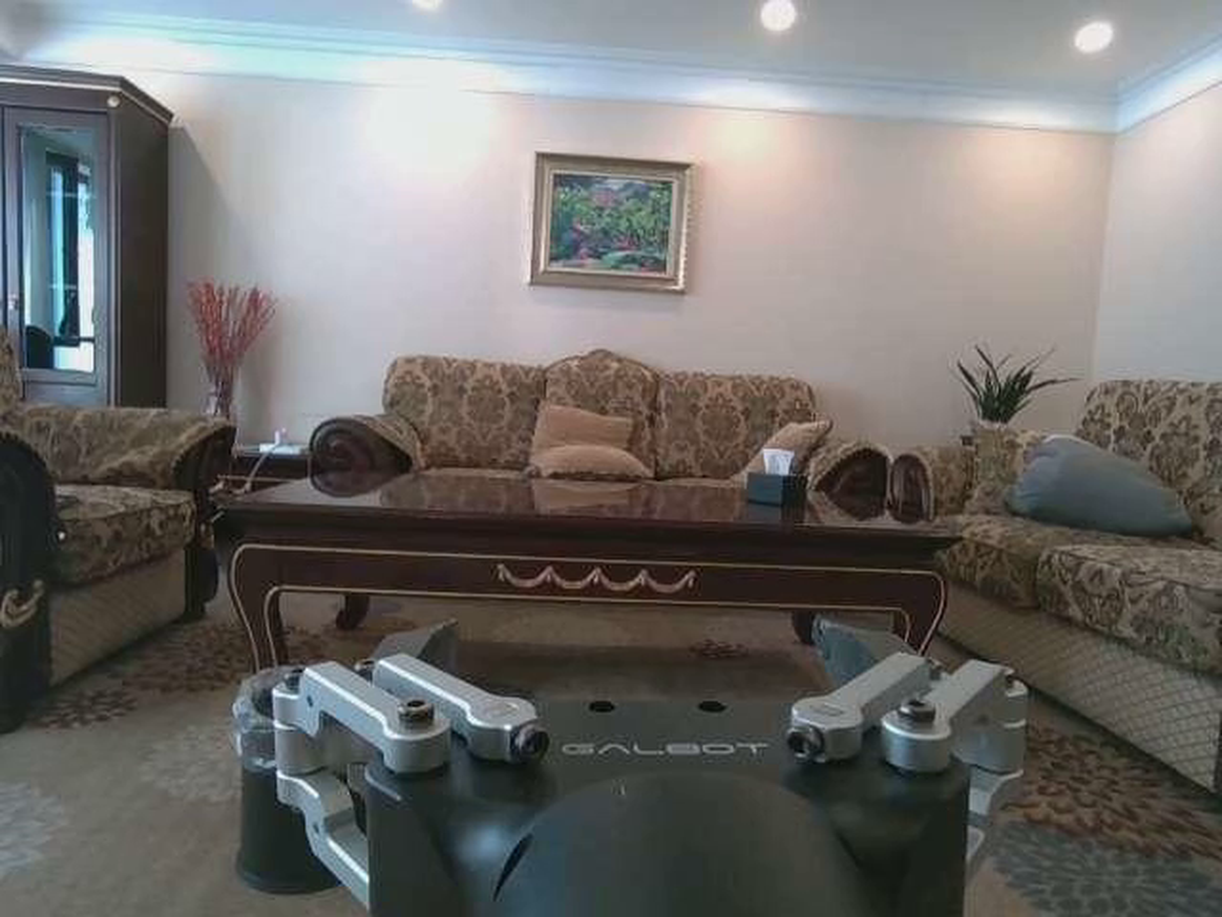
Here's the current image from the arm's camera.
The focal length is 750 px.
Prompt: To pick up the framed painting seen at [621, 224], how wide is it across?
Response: 774 millimeters.

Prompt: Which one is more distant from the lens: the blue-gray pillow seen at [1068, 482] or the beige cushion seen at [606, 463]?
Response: The beige cushion.

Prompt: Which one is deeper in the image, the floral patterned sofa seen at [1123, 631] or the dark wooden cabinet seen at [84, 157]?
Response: The dark wooden cabinet.

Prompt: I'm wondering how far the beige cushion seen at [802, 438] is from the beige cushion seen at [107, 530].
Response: 2415 millimeters.

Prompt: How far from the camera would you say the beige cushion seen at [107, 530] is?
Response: 1802 millimeters.

